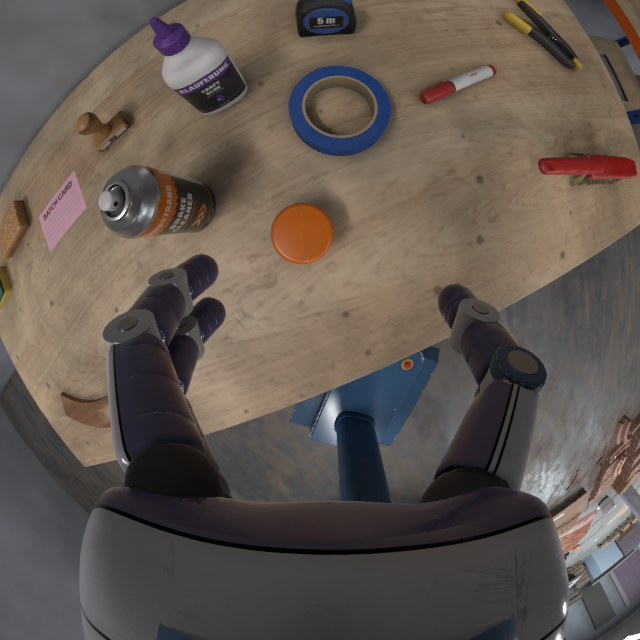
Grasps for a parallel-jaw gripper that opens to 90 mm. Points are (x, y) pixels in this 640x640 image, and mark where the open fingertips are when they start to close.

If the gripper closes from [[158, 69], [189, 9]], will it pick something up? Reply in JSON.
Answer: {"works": true}

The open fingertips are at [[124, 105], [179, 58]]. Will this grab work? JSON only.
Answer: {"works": false, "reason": "slips"}

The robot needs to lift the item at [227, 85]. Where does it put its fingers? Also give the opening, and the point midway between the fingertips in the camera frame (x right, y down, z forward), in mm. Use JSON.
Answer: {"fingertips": [[143, 63], [202, 18]], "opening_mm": 60, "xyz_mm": [-118, -224, 122]}

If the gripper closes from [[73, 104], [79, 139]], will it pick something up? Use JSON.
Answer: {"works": false, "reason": "misses"}

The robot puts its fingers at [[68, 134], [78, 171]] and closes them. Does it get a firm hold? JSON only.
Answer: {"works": false, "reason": "misses"}

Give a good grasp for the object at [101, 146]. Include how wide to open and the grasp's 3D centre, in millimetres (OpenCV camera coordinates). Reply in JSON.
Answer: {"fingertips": [[81, 145], [110, 107]], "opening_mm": 64, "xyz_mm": [-290, -250, 219]}

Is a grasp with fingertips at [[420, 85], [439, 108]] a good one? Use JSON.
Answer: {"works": false, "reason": "off_balance"}

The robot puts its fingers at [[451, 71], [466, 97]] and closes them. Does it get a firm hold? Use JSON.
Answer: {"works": true}

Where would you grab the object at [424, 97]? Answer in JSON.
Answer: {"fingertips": [[450, 73], [467, 95]]}

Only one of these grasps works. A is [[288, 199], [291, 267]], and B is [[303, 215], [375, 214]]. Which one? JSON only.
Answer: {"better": "A", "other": "finger_hits_object"}

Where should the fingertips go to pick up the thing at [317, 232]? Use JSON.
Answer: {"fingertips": [[295, 196], [312, 269]]}

